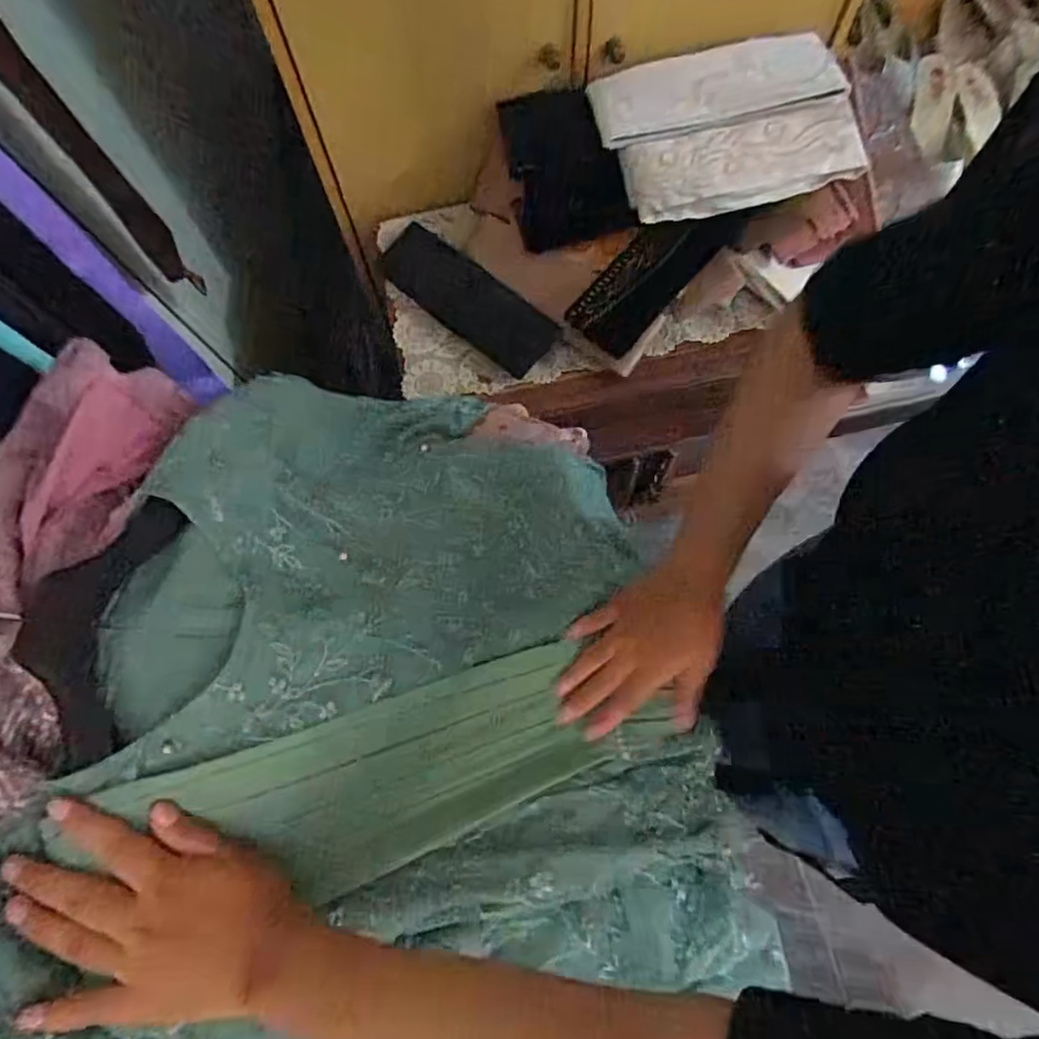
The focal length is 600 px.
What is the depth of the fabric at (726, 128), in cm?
71.5
